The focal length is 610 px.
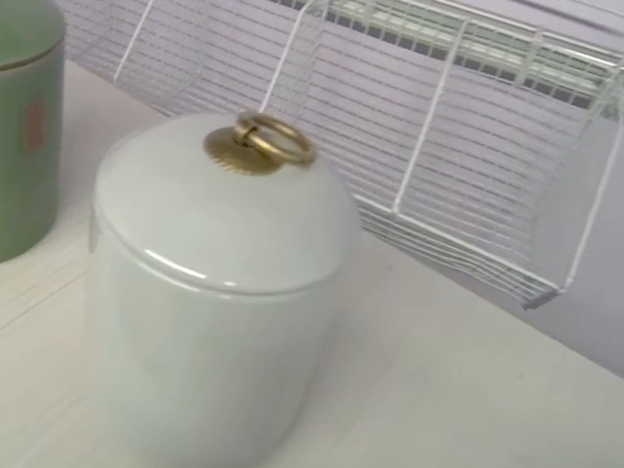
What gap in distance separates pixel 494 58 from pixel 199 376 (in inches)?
15.29

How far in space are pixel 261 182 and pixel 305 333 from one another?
3.9 cm

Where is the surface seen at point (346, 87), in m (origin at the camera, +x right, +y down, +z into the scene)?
(0.027, -0.119, 0.532)

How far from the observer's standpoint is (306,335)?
0.168 m

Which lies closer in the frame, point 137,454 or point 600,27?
point 137,454

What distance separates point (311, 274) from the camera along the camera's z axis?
157mm

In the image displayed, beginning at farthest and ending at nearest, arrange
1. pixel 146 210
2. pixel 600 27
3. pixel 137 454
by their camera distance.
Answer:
pixel 600 27 → pixel 137 454 → pixel 146 210

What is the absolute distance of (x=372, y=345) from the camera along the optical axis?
0.253 meters

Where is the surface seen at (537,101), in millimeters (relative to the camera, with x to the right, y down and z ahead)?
(165, -95, 494)

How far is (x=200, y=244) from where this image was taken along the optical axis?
14.7 cm

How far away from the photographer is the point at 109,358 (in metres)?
0.170

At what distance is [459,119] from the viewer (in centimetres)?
52.2

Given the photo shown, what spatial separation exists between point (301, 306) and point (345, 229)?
0.024m

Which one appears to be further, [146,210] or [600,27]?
[600,27]

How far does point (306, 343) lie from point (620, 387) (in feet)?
0.526

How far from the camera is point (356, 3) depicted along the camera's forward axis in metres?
0.487

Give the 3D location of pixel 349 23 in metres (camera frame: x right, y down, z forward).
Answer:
(0.029, -0.161, 0.500)

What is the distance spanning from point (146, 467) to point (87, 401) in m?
0.028

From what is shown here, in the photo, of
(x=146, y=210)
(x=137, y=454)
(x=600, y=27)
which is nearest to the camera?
(x=146, y=210)

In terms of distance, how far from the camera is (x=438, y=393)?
24.5cm

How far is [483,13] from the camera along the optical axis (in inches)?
18.44

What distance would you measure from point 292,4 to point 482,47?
0.152 metres
